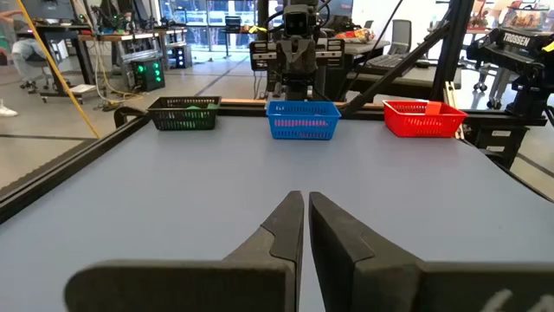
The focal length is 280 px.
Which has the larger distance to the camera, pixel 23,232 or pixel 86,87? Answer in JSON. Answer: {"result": "pixel 86,87"}
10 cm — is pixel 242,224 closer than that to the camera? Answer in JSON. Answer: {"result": false}
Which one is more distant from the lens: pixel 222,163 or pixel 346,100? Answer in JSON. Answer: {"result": "pixel 346,100"}
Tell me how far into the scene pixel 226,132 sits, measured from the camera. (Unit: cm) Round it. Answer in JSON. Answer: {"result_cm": 63}
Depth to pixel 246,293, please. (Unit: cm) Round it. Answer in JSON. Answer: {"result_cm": 4}
